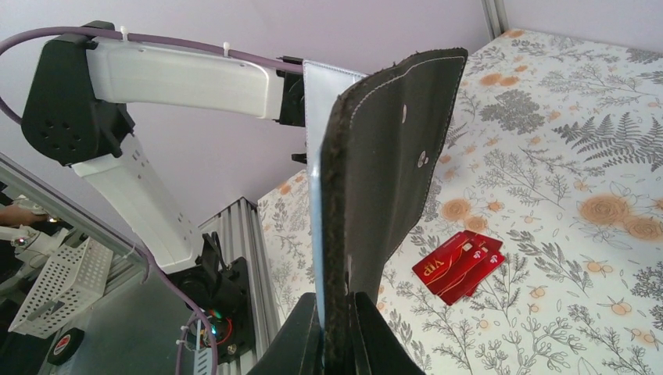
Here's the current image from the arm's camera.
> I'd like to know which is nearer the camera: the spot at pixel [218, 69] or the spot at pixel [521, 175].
The spot at pixel [218, 69].
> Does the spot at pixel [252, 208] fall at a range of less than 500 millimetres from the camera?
No.
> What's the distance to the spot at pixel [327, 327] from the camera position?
75 millimetres.
